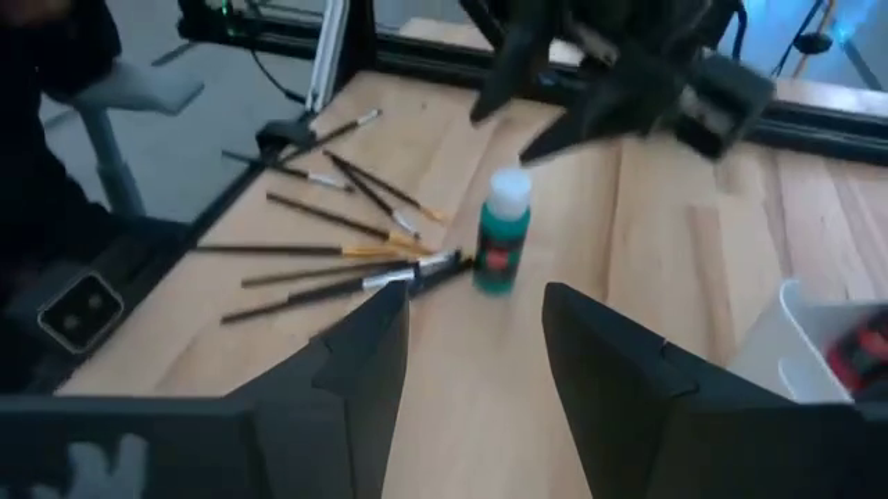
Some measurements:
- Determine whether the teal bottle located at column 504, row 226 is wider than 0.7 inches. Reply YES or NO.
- YES
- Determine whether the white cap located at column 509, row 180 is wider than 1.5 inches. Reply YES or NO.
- NO
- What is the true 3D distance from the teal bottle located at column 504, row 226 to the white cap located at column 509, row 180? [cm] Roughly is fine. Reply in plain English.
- In the real scene, the teal bottle located at column 504, row 226 and the white cap located at column 509, row 180 are separated by 3 centimetres, point to point.
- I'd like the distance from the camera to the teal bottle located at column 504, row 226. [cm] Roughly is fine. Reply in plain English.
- The teal bottle located at column 504, row 226 appears at a camera distance of 30 centimetres.
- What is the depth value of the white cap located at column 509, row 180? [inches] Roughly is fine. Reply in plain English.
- In this image, the depth of the white cap located at column 509, row 180 is roughly 11 inches.
